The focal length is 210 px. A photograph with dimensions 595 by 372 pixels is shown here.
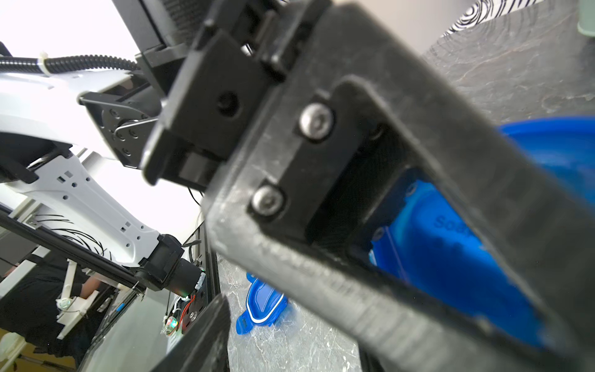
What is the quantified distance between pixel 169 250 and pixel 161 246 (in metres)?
0.018

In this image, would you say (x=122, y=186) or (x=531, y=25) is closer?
(x=531, y=25)

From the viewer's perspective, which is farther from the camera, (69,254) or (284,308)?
(69,254)

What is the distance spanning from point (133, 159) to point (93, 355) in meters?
0.866

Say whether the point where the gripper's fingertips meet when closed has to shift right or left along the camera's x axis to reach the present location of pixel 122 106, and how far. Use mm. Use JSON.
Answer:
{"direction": "left", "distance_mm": 115}

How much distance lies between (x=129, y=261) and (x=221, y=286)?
0.169 meters

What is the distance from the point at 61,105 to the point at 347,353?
314 mm

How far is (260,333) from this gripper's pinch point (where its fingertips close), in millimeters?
238

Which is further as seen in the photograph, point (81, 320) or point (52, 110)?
point (81, 320)

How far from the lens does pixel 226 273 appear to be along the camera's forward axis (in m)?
0.439

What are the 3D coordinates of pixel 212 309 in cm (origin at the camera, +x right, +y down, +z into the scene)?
(-3.1, 4.5, 8.1)

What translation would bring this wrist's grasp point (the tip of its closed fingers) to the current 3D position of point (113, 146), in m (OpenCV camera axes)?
(-0.140, -0.079, 0.068)

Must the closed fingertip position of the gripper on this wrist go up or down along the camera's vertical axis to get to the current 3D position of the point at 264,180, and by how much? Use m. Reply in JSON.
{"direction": "up", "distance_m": 0.052}

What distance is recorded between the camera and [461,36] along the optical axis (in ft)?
1.370

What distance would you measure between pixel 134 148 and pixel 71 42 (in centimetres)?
65.6

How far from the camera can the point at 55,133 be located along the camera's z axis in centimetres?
18.5

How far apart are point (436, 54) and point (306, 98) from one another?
54.9cm

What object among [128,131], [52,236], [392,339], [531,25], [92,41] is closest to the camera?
[392,339]

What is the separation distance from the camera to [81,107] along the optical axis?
151 mm

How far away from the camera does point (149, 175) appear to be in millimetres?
60

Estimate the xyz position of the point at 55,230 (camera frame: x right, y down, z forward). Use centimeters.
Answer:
(-69.1, 12.4, 60.7)

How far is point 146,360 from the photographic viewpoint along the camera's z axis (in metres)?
0.424

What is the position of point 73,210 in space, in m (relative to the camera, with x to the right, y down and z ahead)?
(-0.315, 0.034, 0.299)

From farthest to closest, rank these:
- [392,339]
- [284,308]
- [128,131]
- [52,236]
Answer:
[52,236], [284,308], [128,131], [392,339]

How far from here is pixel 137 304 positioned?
67.2cm

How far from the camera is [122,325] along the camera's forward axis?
2.092ft

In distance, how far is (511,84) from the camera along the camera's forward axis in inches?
10.64
